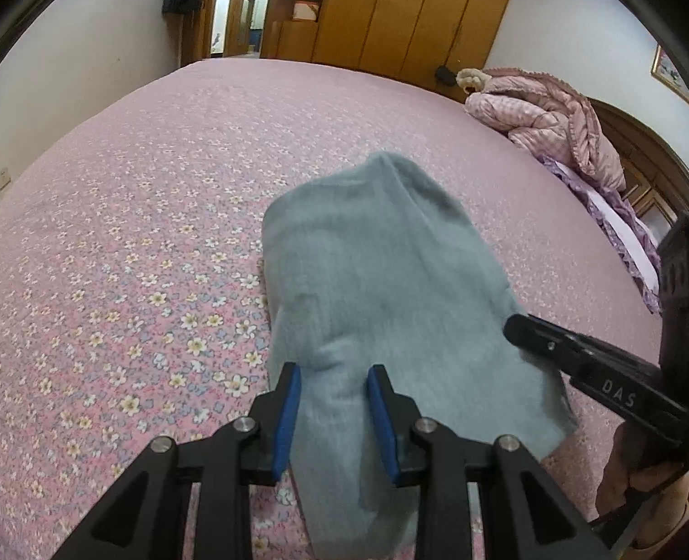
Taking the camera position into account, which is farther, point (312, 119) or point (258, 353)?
point (312, 119)

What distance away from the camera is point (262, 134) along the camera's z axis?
0.288 metres

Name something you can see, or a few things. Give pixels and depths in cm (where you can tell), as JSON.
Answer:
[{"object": "pink quilt", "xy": [543, 112]}, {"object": "pink flowered bed", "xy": [130, 244], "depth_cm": 14.9}, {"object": "dark wooden headboard", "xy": [648, 144]}]

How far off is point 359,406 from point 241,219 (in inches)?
5.88

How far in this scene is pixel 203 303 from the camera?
0.140 metres

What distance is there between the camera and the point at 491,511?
4.6 cm

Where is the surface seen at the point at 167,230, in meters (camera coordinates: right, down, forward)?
(-0.122, -0.037, 0.165)

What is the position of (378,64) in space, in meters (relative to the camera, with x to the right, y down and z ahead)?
(0.352, -2.135, 2.137)

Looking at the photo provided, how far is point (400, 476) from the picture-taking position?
2.25 inches

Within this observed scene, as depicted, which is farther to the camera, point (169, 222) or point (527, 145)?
point (527, 145)

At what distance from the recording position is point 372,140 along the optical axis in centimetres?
35.6

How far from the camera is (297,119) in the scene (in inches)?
13.55

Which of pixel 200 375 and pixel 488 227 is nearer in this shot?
pixel 200 375

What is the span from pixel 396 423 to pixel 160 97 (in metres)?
0.583

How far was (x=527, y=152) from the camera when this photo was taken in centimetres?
91.9

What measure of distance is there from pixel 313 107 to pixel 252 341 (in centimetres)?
41.6

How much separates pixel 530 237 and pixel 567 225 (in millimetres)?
233

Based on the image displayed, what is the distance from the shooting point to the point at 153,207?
175mm
